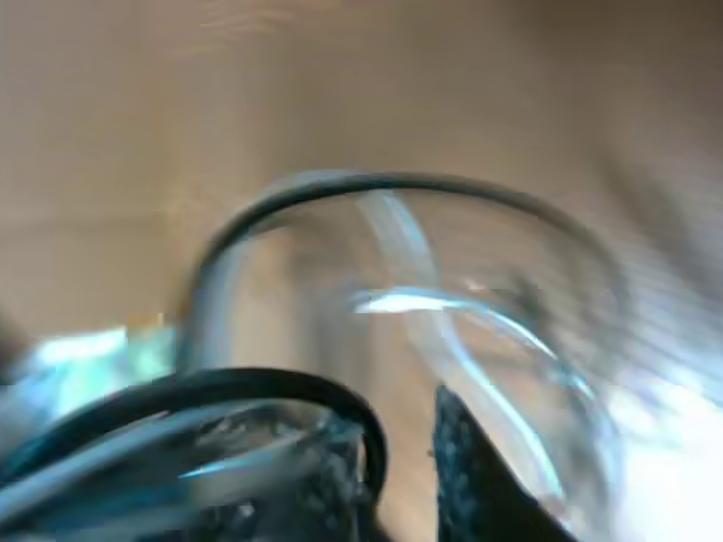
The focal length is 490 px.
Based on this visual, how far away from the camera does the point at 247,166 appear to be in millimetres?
427

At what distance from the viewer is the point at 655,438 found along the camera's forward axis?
0.171 meters

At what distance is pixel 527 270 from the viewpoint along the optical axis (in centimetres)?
20.4

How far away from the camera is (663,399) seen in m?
0.166

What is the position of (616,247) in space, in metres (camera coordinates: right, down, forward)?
(0.092, -0.008, 0.170)

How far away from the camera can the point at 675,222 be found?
15.2 centimetres

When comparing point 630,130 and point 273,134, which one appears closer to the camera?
point 630,130

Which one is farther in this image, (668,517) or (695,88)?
(668,517)

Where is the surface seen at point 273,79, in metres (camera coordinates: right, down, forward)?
(-0.064, -0.140, 0.360)

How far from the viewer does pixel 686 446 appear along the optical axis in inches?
6.40

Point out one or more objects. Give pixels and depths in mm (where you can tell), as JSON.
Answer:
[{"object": "black cable", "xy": [288, 383]}, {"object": "table", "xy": [362, 76], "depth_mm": 273}, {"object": "white cable", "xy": [424, 307]}]

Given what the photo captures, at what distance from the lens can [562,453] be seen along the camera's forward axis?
207 mm

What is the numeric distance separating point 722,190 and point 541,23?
8.9cm

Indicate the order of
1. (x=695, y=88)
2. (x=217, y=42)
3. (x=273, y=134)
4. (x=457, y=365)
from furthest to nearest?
(x=217, y=42)
(x=273, y=134)
(x=457, y=365)
(x=695, y=88)

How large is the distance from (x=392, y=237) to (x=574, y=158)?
11.9cm

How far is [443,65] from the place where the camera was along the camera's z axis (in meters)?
0.222

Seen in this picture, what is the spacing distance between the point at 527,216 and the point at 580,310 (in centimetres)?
4.4
